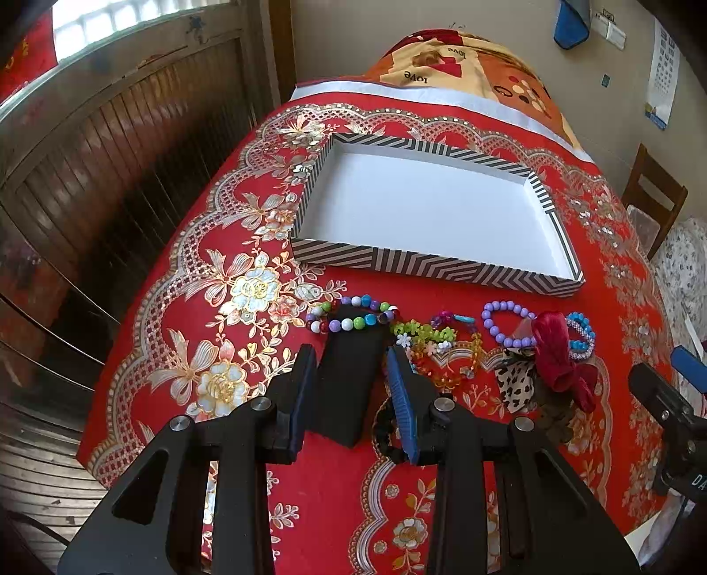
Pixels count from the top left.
The range from the camera to point (281, 181) is 351 mm.
The depth of the black rectangular foam block near (342, 376) is 190 mm.
The scene depth at point (370, 114) is 418 mm.
Point (505, 235) lies at roughly 301 mm from the camera.
Relative to the camera, point (241, 205) sits at a depth of 326 mm.
Measured point to point, point (505, 235) and the black rectangular foam block near (342, 376) are 266 mm apart.
